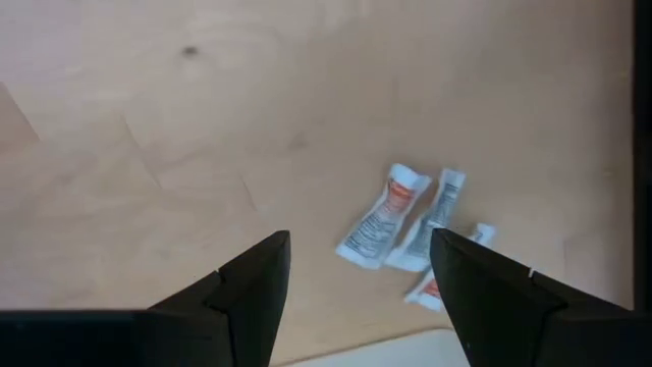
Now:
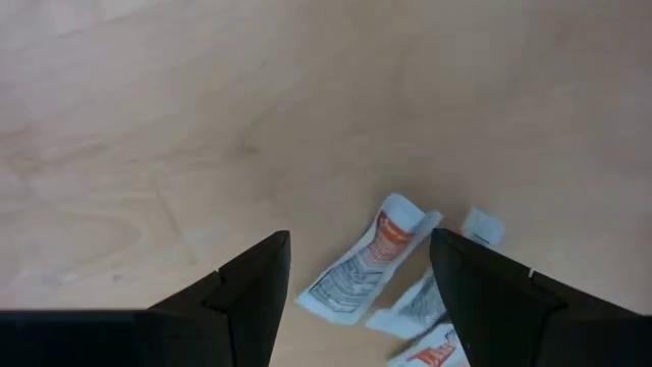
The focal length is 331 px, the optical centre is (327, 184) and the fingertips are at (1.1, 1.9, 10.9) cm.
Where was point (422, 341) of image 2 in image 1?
[426, 276]
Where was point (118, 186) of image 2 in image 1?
[214, 177]
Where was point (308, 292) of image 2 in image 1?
[343, 243]
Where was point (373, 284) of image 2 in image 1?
[389, 233]
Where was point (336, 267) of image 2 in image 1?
[362, 222]
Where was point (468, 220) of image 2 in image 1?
[442, 177]
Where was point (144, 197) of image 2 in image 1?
[230, 183]
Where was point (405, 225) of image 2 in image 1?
[407, 184]
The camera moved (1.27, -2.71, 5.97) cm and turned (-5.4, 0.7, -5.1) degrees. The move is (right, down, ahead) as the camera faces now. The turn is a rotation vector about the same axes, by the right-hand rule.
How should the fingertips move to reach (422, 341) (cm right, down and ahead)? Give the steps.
Same point in image 1: (426, 276)
Lens distortion: small
Corrected for the turn = (426, 276) rotated by (5.4, -0.7, 5.1) degrees = (412, 251)
Parallax in y = 251 - 341 = -90 px
Pixels from centre = 251 - 184 = 67 px
Depth = (focal length * move down - pixels from centre * move ahead) / parallax = (331 * (-2.71) - 67 * 5.97) / (-90) = (-897.01 - 399.99) / (-90) = -1297 / (-90) = 14.4 cm
Right of the camera = (x - centre x) * depth / focal length = (422 - 327) * 14.4 / 331 = 4.1 cm
Down from the camera = (y - centre y) * depth / focal length = (341 - 184) * 14.4 / 331 = 6.8 cm
Offset = (right, down, depth) - fingertips = (4.1, 6.8, 14.4) - (1.1, 1.9, 10.9) = (3.0, 4.9, 3.5) cm
Would closing now pinch that exact spot? no
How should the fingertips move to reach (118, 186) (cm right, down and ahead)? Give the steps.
Same point in image 1: (214, 177)
Lens distortion: small
Corrected for the turn = (214, 177) rotated by (5.4, -0.7, 5.1) degrees = (211, 135)
Parallax in x = 211 - 118 = 93 px
Pixels from centre = 211 - 327 = -116 px
Depth = (focal length * move right - pixels from centre * move ahead) / parallax = (331 * 1.27 - (-116) * 5.97) / 93 = (420.37 - (-692.52)) / 93 = 1112.89 / 93 = 12.0 cm
Right of the camera = (x - centre x) * depth / focal length = (118 - 327) * 12.0 / 331 = -7.6 cm
Down from the camera = (y - centre y) * depth / focal length = (186 - 184) * 12.0 / 331 = 0.1 cm
Offset = (right, down, depth) - fingertips = (-7.6, 0.1, 12.0) - (1.1, 1.9, 10.9) = (-8.7, -1.8, 1.1) cm
Would closing now pinch that exact spot? no
